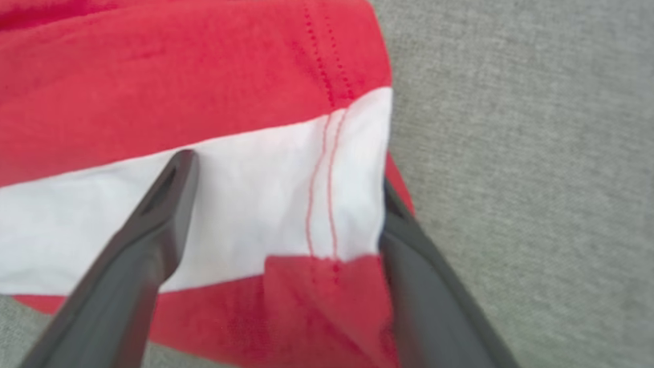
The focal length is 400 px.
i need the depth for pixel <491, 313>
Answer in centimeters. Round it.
Approx. 11 centimeters
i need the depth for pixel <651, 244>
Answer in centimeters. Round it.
Approx. 11 centimeters
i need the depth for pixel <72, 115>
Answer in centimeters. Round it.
Approx. 10 centimeters
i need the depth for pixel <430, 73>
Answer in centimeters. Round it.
Approx. 13 centimeters
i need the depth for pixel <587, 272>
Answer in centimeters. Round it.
Approx. 11 centimeters
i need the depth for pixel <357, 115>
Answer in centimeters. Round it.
Approx. 10 centimeters
